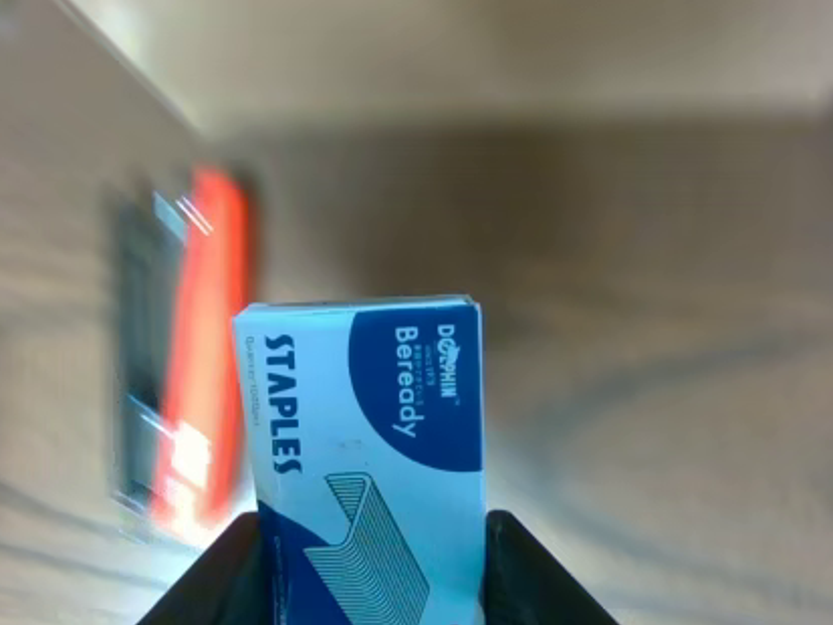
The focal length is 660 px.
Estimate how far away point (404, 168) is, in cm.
20.9
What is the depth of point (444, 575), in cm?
8.1
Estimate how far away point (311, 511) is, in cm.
8.0
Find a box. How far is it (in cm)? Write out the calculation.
Location: (358, 369)
Endpoints: (258, 501), (483, 491)
Apparent span = sqrt((483 - 258)^2 + (501 - 491)^2) = 225 px
True span ≈ 2.8 cm
Distance from the camera = focal length * true span / apparent span = 660 * 2.8 / 225 = 8.2 cm
